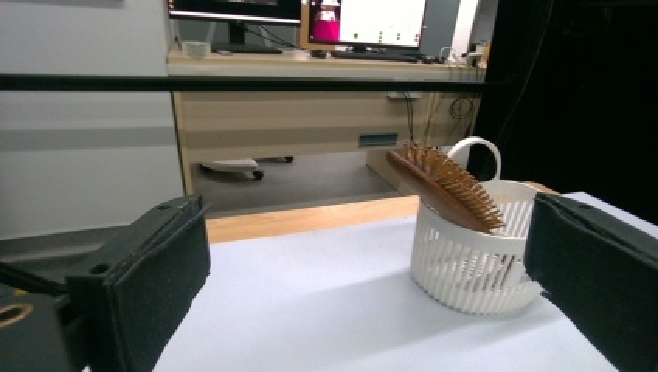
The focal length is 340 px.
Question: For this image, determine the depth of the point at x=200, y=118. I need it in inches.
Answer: Somewhere near 53 in.

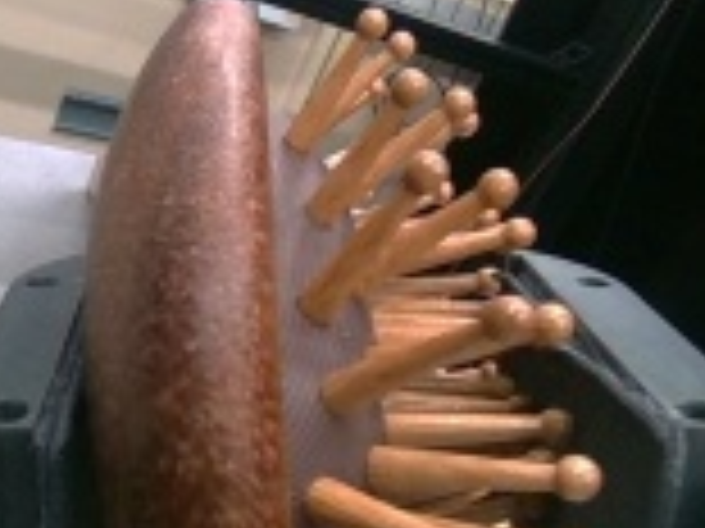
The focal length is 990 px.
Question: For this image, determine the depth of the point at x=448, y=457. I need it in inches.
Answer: Somewhere near 4 in.

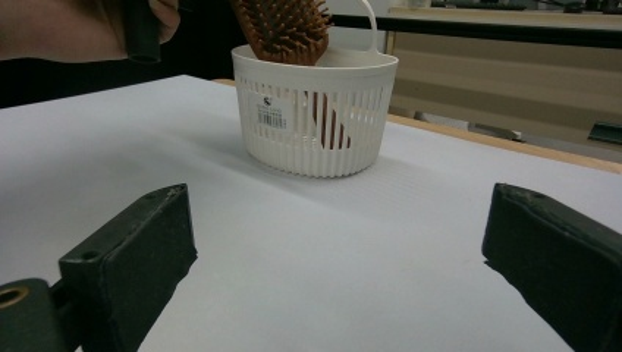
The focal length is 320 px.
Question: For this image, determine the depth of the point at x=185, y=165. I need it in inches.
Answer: Somewhere near 13 in.

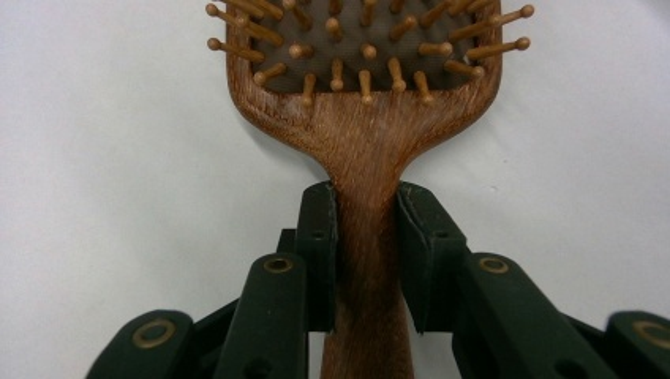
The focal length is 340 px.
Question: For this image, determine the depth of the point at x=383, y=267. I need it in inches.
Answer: Somewhere near 3 in.

